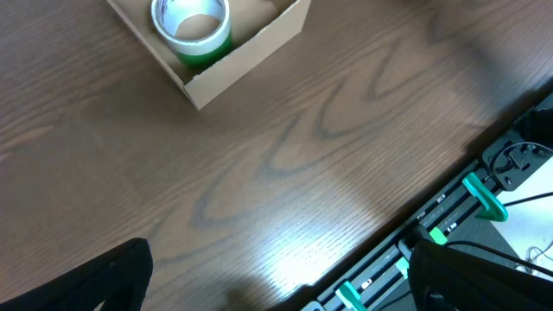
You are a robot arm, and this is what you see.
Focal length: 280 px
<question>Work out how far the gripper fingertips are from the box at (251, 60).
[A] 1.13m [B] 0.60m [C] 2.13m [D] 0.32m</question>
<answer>D</answer>
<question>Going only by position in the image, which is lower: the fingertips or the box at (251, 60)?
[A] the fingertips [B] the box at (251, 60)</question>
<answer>A</answer>
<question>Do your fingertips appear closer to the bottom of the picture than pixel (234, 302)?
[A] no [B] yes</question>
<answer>A</answer>
